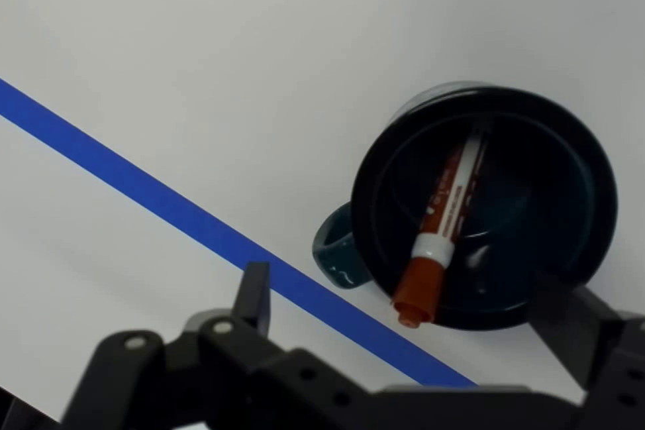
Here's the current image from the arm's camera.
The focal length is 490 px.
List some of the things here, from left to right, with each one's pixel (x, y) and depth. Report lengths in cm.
- orange marker: [416, 298]; 19.6 cm
- dark teal mug: [544, 198]; 24.3 cm

